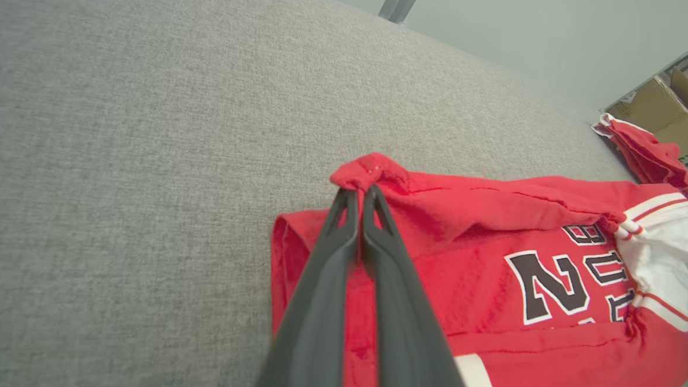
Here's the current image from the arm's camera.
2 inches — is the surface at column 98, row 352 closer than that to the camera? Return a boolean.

false

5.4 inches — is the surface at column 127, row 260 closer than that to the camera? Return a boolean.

true

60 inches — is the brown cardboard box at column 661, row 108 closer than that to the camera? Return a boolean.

true

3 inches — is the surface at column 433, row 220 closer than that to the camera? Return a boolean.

false

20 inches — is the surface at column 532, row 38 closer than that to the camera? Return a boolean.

false

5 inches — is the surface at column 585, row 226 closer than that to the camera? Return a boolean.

false

